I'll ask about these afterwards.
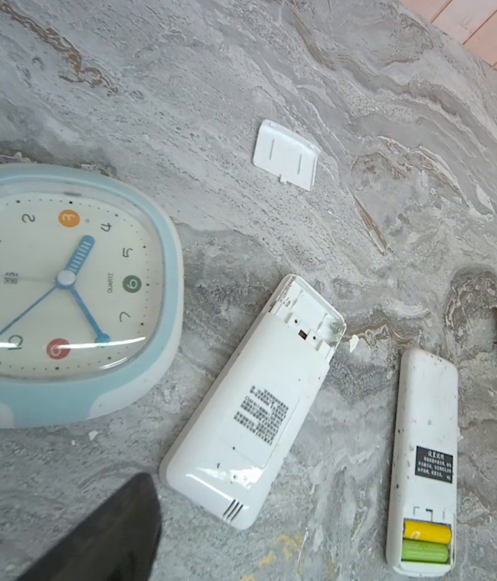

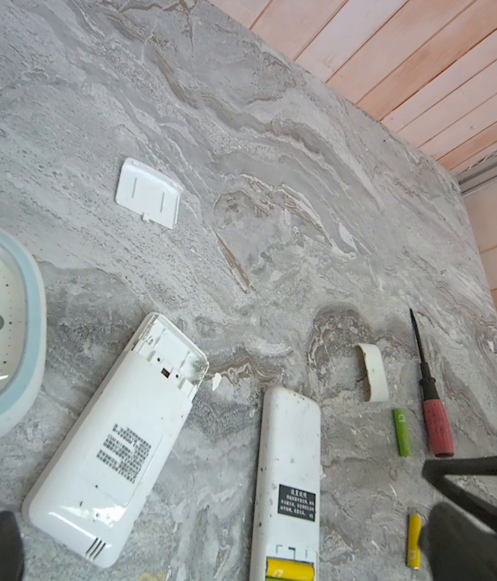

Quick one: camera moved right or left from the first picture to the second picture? Right
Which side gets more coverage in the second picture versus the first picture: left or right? Right
